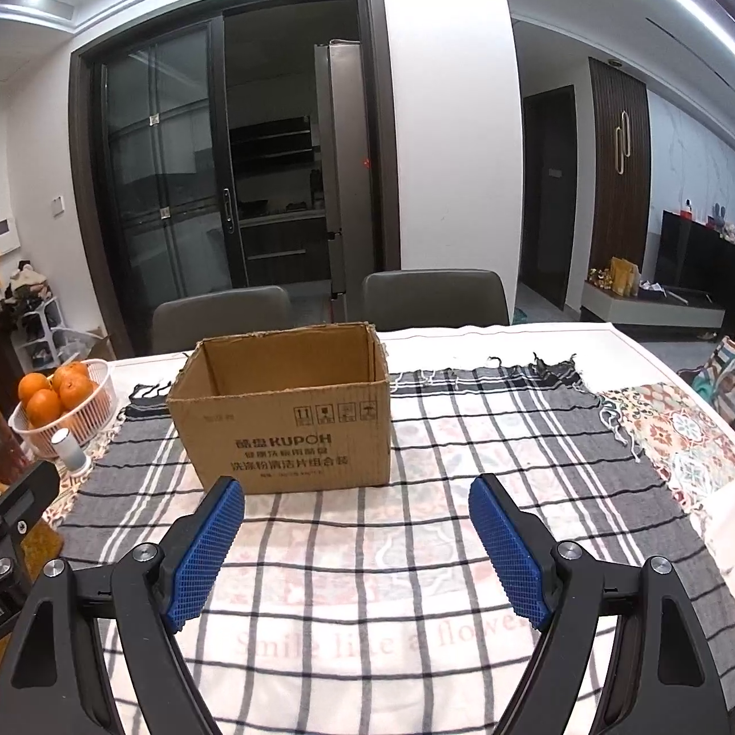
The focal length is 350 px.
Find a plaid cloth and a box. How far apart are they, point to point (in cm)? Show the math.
Plaid cloth: at (360, 610), depth ≈ 28.5 cm
Box: at (285, 411), depth ≈ 34.1 cm
Offset in the image plane ≈ 20.1 cm
Depth offset = 34.1 - 28.5 = 5.6 cm
Straight-line distance = sqrt(offset in the image plane^2 + depth offset^2) = sqrt(20.1^2 + 5.6^2) = 20.9 cm
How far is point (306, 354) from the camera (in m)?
0.471
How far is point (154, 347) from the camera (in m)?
0.785
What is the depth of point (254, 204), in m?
3.260
